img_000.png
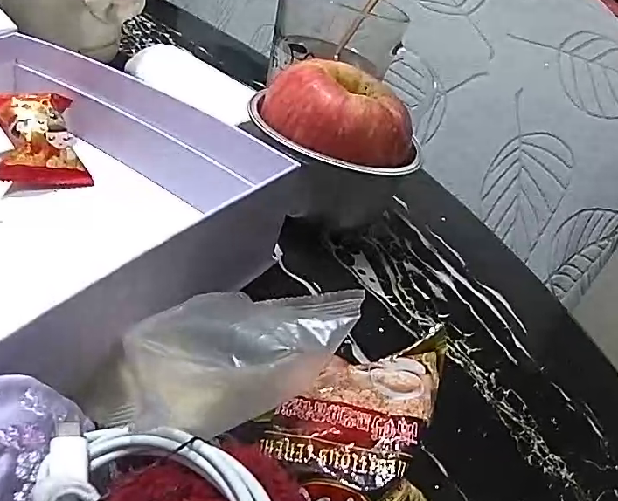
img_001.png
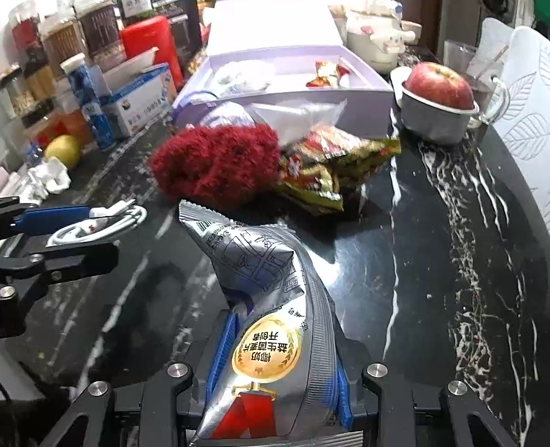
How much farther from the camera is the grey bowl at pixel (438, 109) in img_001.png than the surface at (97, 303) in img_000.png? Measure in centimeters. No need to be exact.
6 cm

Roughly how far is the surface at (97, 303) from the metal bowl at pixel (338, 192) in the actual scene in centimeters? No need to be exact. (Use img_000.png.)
About 15 cm

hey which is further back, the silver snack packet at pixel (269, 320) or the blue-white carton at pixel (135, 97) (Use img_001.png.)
The blue-white carton

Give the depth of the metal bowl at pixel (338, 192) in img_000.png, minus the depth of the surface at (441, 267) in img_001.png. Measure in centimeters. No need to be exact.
10 cm

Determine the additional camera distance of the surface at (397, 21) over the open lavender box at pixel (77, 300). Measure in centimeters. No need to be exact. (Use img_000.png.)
About 18 cm

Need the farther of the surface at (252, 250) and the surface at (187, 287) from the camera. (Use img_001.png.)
The surface at (187, 287)

